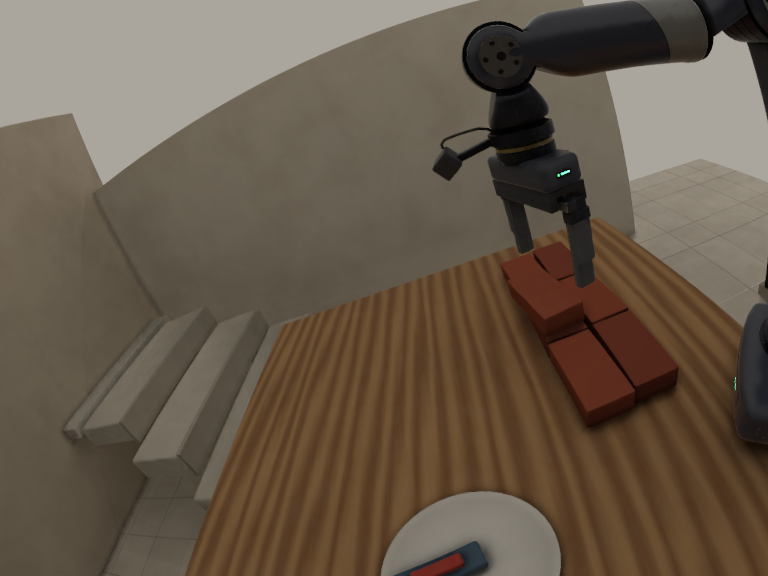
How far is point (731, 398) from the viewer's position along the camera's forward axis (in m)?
0.477

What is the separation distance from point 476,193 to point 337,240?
966 mm

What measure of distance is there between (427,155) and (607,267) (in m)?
1.557

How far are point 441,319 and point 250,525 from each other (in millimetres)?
743

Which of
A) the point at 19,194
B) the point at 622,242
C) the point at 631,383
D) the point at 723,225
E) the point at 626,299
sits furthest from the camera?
the point at 723,225

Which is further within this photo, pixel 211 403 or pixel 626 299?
pixel 211 403

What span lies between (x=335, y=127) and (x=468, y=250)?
1189mm

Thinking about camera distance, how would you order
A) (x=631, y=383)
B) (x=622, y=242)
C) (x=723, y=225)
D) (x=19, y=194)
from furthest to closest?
(x=723, y=225) → (x=19, y=194) → (x=622, y=242) → (x=631, y=383)

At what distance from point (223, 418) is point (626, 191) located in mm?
2961

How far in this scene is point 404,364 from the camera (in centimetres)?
98.8

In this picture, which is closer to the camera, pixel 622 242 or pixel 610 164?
pixel 622 242

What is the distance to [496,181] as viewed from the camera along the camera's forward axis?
41.1cm

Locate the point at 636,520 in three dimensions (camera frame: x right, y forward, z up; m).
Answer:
(0.374, 0.413, -0.344)

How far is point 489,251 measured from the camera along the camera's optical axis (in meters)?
2.569

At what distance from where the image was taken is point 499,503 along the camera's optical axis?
1.762 ft

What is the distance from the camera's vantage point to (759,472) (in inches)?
13.56

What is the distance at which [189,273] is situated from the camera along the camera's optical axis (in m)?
2.686

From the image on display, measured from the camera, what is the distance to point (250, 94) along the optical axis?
211.3cm

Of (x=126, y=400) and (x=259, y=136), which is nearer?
(x=126, y=400)

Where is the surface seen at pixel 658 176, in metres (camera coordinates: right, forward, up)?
(2.788, 3.122, 1.133)

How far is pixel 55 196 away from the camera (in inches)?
78.64

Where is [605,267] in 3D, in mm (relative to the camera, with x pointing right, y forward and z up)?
(639, 988, 59)

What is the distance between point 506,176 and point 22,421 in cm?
248.6
